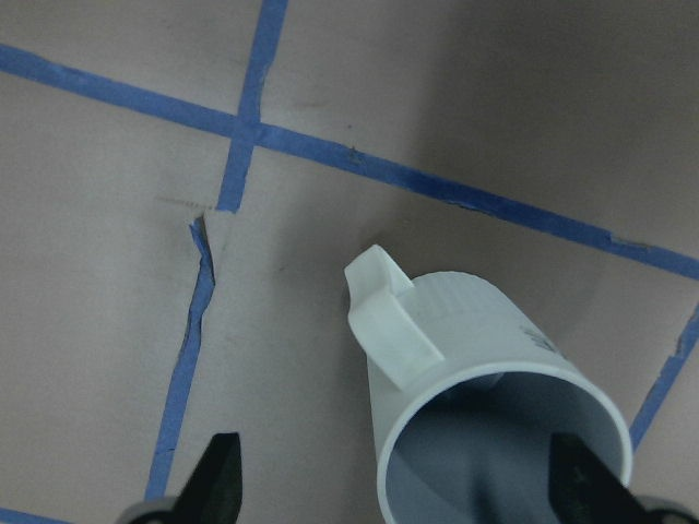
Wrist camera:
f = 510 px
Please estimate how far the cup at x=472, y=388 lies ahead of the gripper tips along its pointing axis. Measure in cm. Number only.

8.8

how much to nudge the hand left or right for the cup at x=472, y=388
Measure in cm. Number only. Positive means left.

-4.6

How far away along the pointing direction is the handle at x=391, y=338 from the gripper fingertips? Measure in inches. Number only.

0.2

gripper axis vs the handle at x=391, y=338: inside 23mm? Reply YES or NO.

NO.

